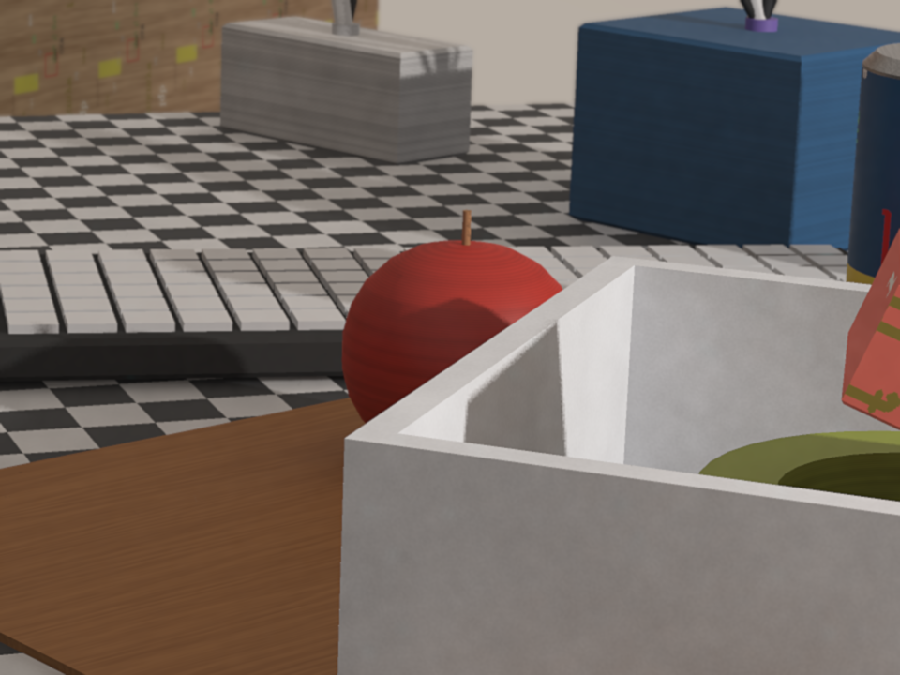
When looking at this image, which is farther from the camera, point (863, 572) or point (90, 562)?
point (90, 562)

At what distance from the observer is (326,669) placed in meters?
0.654

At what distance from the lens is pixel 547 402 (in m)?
0.686

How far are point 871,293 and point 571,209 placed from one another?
0.557 metres

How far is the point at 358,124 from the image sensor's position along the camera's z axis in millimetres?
1307

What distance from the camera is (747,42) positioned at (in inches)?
44.48

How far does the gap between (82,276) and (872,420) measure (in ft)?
1.105

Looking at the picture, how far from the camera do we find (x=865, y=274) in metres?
0.837

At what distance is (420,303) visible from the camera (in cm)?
78.9

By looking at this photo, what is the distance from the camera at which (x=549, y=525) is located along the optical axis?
56.6cm

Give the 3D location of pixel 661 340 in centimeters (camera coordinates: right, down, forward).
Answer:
(5.8, 0.1, 75.2)

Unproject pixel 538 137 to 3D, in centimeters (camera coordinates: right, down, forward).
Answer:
(4.5, -10.1, 138.7)

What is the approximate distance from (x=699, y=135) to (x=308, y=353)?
286mm

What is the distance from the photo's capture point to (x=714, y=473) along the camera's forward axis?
646mm

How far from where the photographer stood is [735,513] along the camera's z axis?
1.811ft

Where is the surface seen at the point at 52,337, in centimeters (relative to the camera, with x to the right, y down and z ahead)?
(-12.9, 0.0, 89.3)

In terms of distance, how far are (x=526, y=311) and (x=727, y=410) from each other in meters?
0.073

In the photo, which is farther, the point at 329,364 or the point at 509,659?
the point at 329,364

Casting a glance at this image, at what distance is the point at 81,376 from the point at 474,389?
29.4cm

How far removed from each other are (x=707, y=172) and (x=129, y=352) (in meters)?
0.327

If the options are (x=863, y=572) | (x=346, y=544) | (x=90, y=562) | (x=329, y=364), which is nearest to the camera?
(x=863, y=572)

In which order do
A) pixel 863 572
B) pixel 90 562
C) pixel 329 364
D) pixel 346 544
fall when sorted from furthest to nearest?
pixel 329 364 → pixel 90 562 → pixel 346 544 → pixel 863 572
